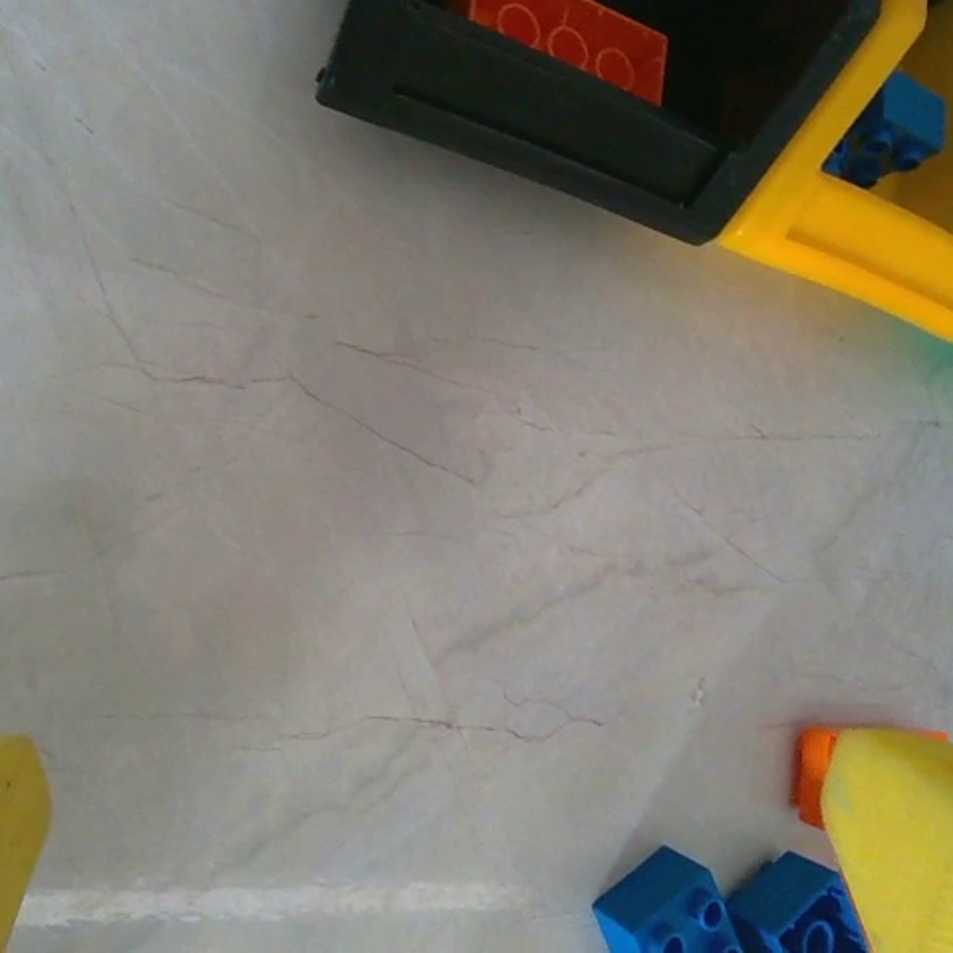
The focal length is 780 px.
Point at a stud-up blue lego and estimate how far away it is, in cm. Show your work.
Pixel: (666, 908)
Opposite edges: (600, 899), (719, 899)
Size in pixels = 719 − 600 = 119 px
Physical size ≈ 3.4 cm
Distance = focal length × physical size ÷ size in pixels = 780 × 3.4 ÷ 119 = 22.3 cm
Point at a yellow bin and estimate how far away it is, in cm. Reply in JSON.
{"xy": [948, 247], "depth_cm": 24.1}
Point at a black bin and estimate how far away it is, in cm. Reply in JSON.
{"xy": [419, 70], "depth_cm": 18.0}
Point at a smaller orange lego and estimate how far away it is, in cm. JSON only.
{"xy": [582, 34], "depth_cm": 21.6}
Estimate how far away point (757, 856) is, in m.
0.258
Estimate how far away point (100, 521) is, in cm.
18.1
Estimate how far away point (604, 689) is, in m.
0.237
